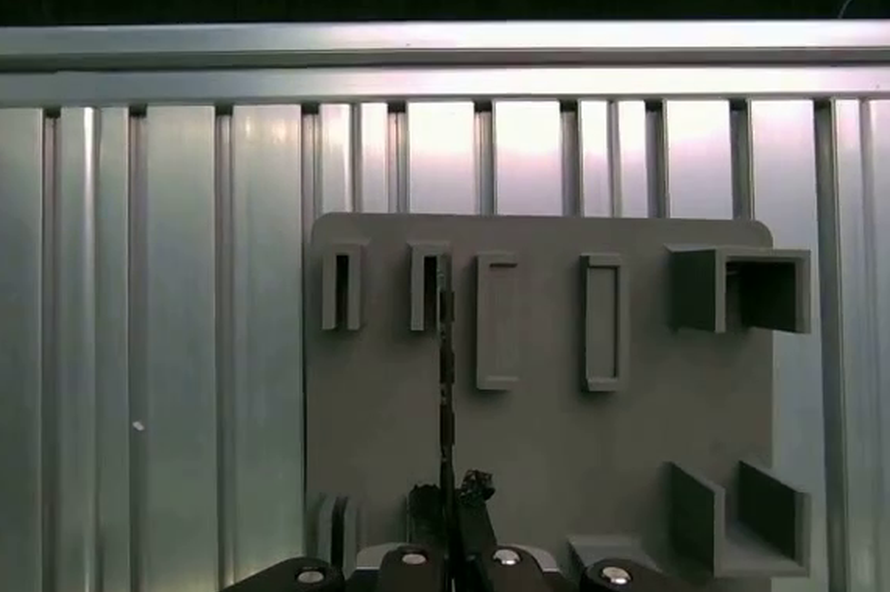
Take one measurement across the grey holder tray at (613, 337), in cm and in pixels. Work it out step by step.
True size: about 20.7 cm
Edge pixels: (306, 393), (770, 401)
Size in the image = sqrt((770 - 306)^2 + (401 - 393)^2) = 464 px
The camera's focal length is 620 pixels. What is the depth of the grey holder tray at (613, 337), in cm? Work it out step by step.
Distance from the camera = focal length * true size / size in the image = 620 * 20.7 / 464 = 27.7 cm
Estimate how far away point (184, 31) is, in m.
0.281
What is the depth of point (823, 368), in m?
0.282
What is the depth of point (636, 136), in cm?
28.3
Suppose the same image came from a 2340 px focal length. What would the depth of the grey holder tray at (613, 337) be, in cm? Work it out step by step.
Distance from the camera = focal length * true size / size in the image = 2340 * 20.7 / 464 = 104.4 cm
